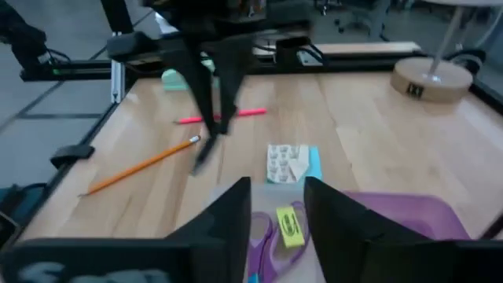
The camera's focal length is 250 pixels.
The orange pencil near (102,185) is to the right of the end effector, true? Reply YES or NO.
NO
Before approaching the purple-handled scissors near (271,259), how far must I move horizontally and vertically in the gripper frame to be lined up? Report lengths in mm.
right: 8mm, down: 142mm
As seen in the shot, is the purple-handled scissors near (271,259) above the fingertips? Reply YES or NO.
NO
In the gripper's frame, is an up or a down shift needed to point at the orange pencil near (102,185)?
down
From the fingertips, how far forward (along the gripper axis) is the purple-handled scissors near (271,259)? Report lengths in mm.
about 101mm
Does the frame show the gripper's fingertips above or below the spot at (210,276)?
above
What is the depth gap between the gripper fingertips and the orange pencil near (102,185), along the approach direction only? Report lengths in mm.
about 210mm
